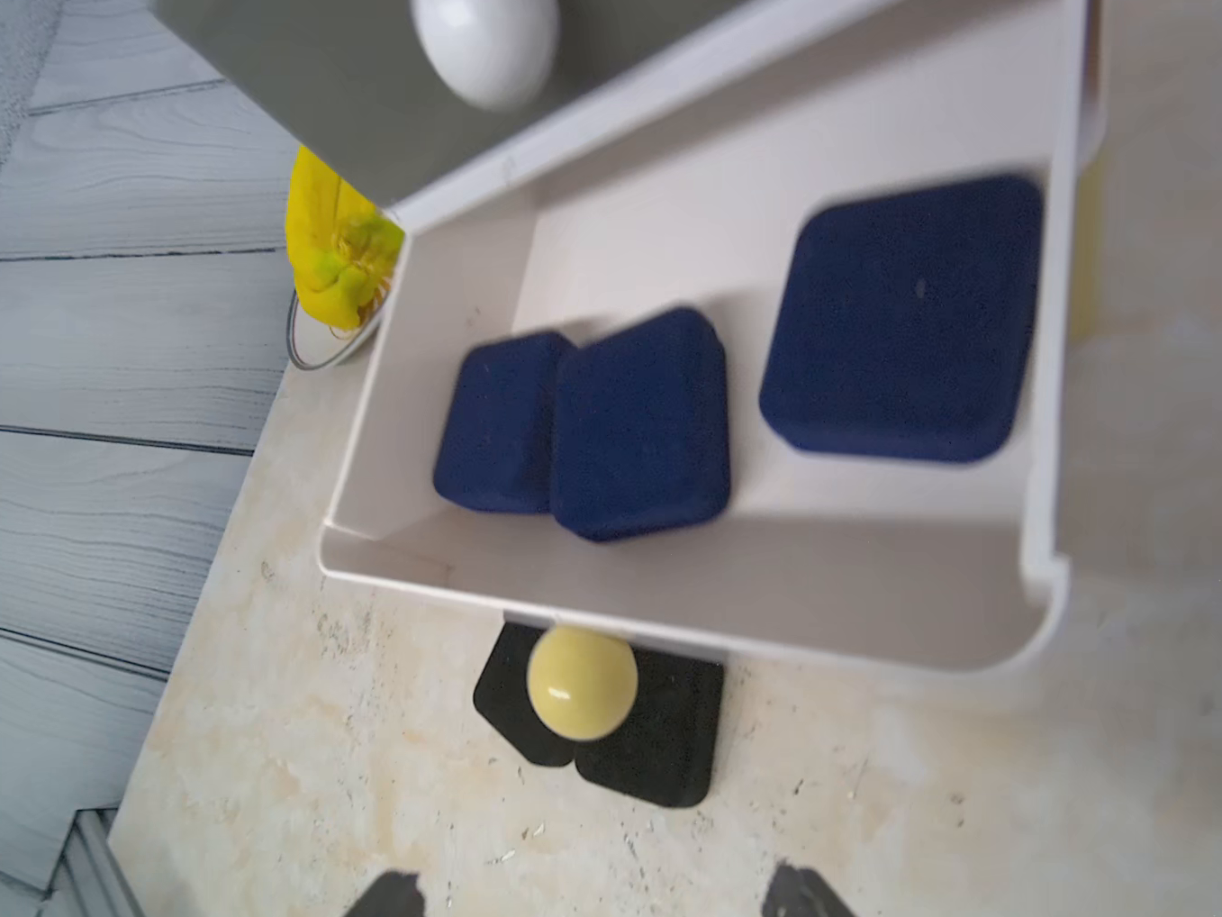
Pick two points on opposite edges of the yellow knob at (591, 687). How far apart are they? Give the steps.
True span ≈ 2.9 cm
Edges: (527, 671), (634, 698)
Span in pixels = √((634 − 527)² + (698 − 671)²) = 110 px
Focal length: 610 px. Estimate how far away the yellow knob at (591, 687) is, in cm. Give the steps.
Depth = focal length × true span ÷ span in pixels = 610 × 2.9 ÷ 110 = 16.1 cm
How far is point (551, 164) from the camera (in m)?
0.17
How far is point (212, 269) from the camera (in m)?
0.60
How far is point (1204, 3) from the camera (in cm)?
20.5
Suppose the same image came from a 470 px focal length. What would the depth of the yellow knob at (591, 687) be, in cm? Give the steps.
Depth = focal length × true span ÷ span in pixels = 470 × 2.9 ÷ 110 = 12.4 cm
